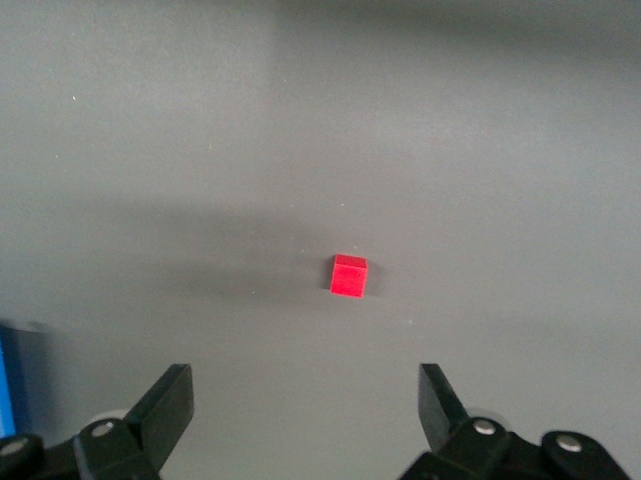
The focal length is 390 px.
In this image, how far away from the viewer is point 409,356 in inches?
18.90

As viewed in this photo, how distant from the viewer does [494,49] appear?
0.388m

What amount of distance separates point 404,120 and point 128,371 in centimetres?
46.3

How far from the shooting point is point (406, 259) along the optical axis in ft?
1.471

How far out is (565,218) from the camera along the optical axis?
428 millimetres

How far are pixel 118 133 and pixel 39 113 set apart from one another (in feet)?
0.296

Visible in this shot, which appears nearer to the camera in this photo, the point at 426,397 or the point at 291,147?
the point at 426,397

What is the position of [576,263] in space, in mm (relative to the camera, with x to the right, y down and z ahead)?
(290, 25, 440)

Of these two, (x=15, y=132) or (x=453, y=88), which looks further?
(x=15, y=132)

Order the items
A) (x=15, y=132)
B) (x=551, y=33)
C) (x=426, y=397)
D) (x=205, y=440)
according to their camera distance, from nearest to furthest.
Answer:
(x=426, y=397), (x=551, y=33), (x=15, y=132), (x=205, y=440)

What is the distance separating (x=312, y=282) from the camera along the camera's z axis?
1.512 feet

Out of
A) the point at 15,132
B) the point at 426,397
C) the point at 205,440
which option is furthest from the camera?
the point at 205,440

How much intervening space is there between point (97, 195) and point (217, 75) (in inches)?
7.78

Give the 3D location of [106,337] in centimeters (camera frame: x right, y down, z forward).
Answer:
(-27.7, 12.3, 49.3)

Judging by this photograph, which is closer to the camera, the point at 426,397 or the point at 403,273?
the point at 426,397

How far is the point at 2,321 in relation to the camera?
0.494m

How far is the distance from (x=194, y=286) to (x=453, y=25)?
403 mm

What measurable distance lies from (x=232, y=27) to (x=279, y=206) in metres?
0.191

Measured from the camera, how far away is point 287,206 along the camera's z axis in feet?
1.439

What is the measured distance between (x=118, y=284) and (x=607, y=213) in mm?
574

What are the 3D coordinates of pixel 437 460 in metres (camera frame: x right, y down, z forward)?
(0.025, 0.049, 0.086)

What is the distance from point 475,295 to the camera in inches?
17.93

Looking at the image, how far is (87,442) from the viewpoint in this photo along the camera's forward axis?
10.2cm
